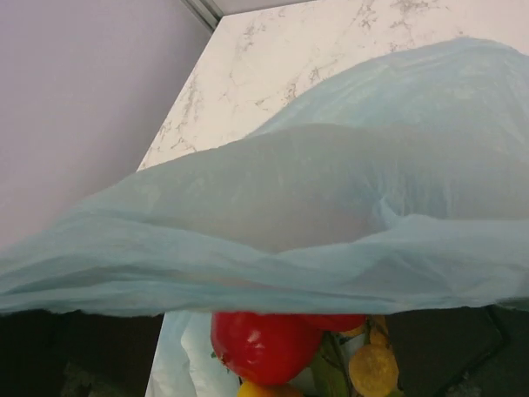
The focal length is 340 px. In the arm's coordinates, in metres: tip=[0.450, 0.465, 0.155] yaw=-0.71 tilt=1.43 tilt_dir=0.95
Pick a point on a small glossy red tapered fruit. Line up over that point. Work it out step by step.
Small glossy red tapered fruit: at (265, 348)
Spot straight below the gripper: (368, 299)
Gap right in the image ~ -0.056 m
Gap up in the image ~ -0.035 m
Image right, in the arm's axes = (cos(yaw), sin(yaw)) = (cos(-0.71), sin(-0.71)) = (0.758, -0.652)
Image up, in the arm's axes = (-sin(yaw), cos(yaw)) = (0.652, 0.758)
Move = gap right * image right + gap up * image up = -0.056 * (0.758, -0.652) + (-0.035) * (0.652, 0.758) = (-0.065, 0.010) m
New position = tip + move = (0.450, 0.465) + (-0.065, 0.010) = (0.385, 0.475) m
Distance to move = sqrt((-0.065)**2 + 0.010**2) = 0.066 m
Already lined up (within 0.02 m)? 0.066 >= 0.02, so no
